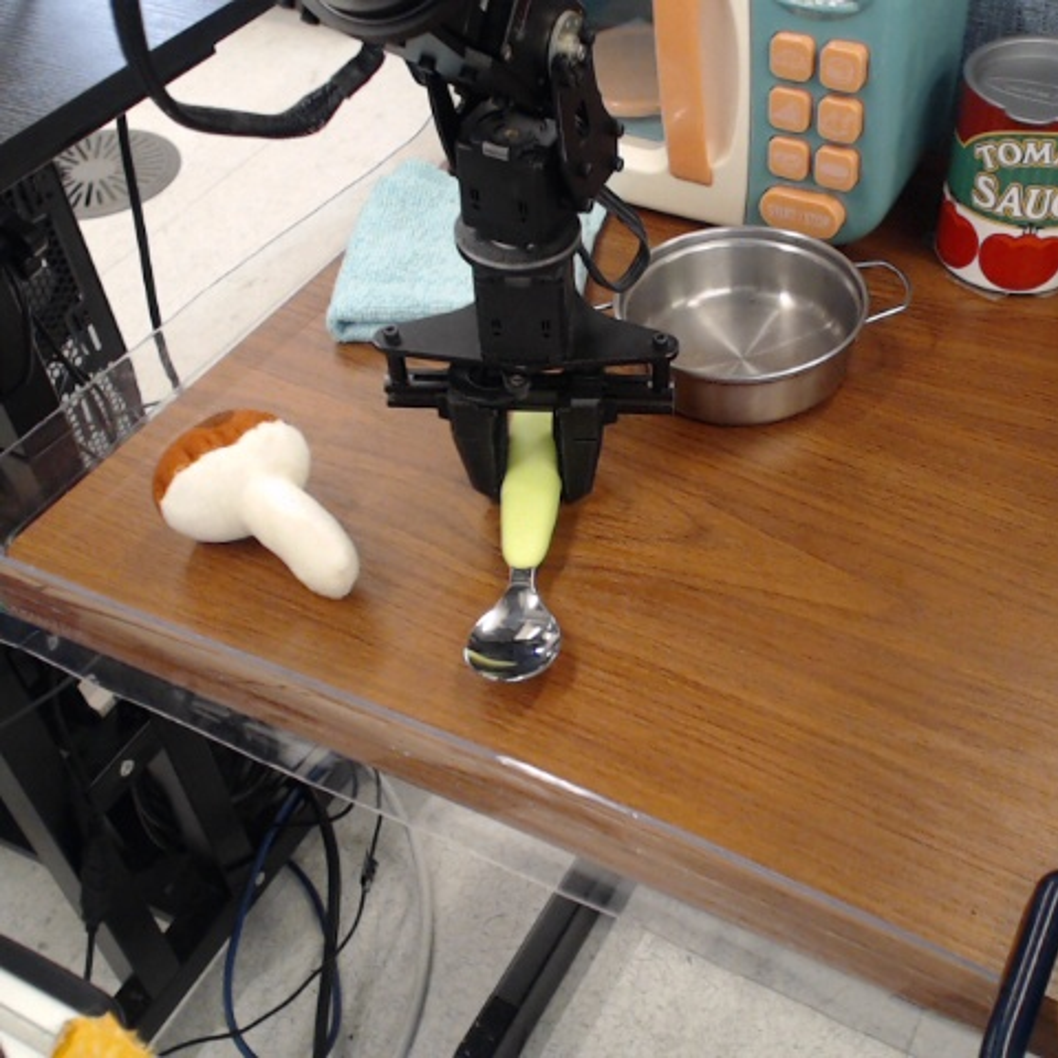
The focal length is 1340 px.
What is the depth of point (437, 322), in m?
0.466
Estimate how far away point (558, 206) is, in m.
0.419
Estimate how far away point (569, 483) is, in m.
0.490
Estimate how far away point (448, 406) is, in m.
0.463
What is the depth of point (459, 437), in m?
0.473
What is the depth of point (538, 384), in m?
0.473
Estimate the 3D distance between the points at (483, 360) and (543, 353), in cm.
2.1
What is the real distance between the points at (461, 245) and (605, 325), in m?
0.066
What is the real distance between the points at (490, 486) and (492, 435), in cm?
1.9
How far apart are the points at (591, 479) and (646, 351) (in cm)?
5.6
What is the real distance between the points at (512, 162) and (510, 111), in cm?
2.4
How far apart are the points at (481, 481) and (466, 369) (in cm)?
4.5
